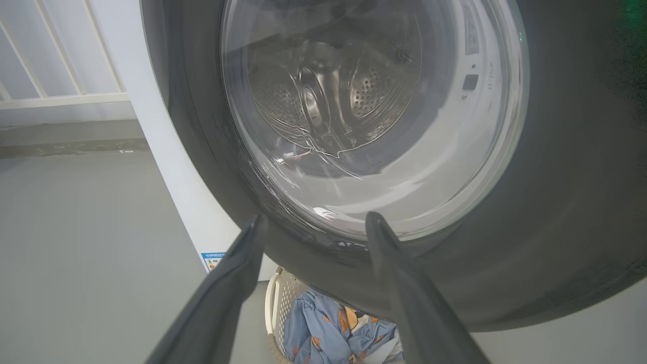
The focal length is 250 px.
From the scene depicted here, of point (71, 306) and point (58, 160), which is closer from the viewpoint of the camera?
point (71, 306)

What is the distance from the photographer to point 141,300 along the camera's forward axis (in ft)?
1.807

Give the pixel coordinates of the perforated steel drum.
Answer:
[328,101]

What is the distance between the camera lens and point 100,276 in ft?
1.959

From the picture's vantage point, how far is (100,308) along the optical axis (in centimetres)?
53.3

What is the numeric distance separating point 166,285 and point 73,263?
11.21 inches

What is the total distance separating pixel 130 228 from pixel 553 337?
109.1 cm

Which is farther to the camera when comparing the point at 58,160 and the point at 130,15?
the point at 58,160

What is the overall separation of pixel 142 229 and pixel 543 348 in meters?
1.024

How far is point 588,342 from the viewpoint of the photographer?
0.473m

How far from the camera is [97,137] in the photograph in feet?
3.361

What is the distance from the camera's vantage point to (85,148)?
102.3 centimetres

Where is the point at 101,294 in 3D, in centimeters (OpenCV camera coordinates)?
(-51.3, 27.4, 56.0)

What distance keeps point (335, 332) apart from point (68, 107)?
1398mm

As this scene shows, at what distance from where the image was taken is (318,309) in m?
0.465

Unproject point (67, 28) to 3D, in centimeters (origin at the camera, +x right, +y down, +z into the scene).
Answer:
(-90.1, -52.7, 82.8)

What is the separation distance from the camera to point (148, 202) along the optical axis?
0.828 metres

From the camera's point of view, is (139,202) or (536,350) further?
(139,202)
